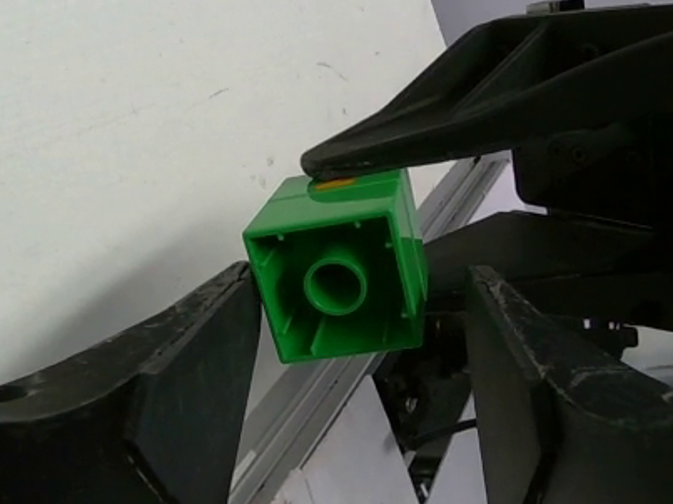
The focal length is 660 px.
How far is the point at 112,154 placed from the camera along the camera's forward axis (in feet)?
1.00

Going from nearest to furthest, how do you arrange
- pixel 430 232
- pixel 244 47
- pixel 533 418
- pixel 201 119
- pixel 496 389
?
pixel 533 418
pixel 496 389
pixel 201 119
pixel 244 47
pixel 430 232

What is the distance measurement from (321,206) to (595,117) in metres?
0.06

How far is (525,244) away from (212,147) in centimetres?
22.0

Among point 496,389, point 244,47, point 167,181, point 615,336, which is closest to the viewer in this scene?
point 496,389

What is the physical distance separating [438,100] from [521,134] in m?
0.03

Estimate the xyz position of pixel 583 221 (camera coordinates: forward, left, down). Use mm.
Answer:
(187, -73, -9)

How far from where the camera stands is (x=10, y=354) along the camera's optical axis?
0.842ft

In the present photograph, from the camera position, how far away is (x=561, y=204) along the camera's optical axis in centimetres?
19.8

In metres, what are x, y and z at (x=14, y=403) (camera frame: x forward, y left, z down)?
(0.074, 0.035, 0.016)

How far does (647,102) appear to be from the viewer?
13.6 centimetres

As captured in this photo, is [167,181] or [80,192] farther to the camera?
[167,181]

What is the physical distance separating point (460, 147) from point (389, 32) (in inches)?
16.96

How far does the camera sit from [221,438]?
0.12 meters

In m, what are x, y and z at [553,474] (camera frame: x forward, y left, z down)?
(0.068, -0.023, 0.023)

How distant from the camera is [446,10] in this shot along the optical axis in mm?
677

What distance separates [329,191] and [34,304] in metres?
0.17

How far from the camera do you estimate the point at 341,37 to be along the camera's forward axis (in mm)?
481

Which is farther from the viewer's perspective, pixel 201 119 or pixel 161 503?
pixel 201 119

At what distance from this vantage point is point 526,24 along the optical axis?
17.6 centimetres

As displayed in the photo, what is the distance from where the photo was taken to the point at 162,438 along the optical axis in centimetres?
8.7

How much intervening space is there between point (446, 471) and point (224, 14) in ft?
1.25

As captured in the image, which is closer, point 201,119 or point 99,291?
point 99,291
